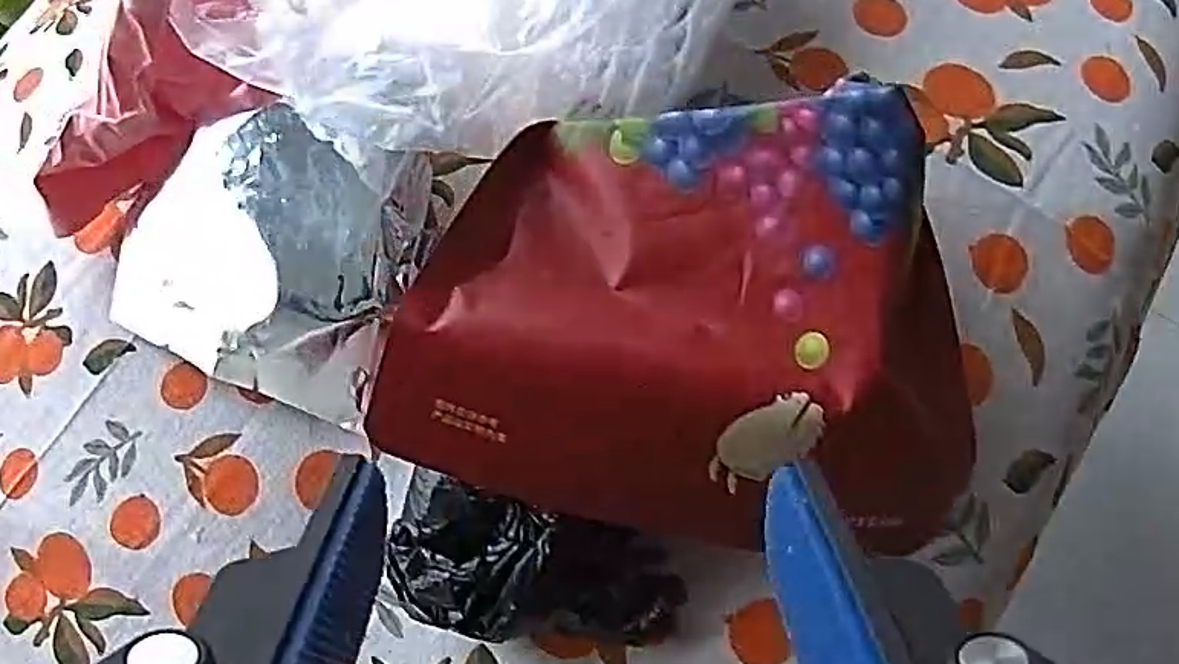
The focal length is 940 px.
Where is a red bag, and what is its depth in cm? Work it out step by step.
Location: (670, 318)
Opposite edges: (371, 382), (952, 308)
Apparent size = sqrt((952 - 371)^2 + (382 - 308)^2) = 586 px
Real size ≈ 15.1 cm
Depth = focal length * real size / apparent size = 940 * 15.1 / 586 = 24.2 cm
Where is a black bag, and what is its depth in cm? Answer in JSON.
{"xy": [532, 563], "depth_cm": 23.2}
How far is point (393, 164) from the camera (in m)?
0.291
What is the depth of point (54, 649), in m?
0.271
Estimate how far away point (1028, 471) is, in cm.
26.0
